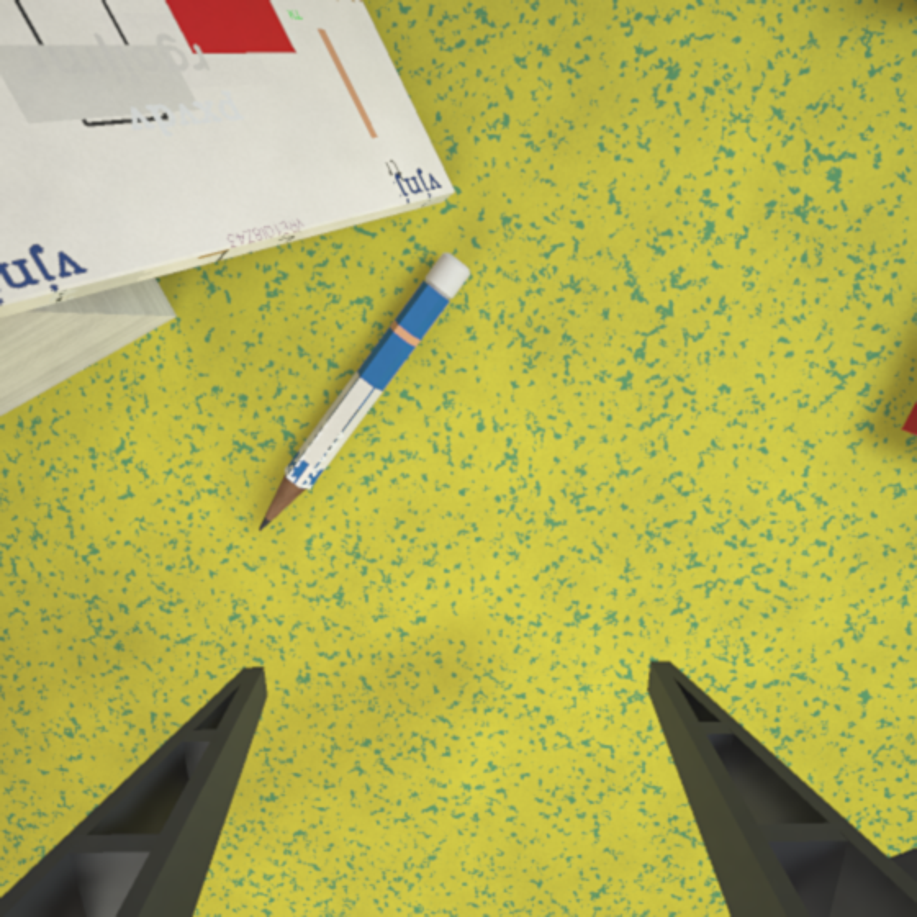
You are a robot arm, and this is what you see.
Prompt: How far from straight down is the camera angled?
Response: 12 degrees

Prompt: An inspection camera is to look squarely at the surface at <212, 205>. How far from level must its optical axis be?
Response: 39 degrees

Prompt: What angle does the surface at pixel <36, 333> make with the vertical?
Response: 0 degrees

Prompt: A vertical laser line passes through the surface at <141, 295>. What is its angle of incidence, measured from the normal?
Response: 90 degrees

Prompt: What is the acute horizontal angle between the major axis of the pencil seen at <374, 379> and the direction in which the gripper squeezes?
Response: 52 degrees

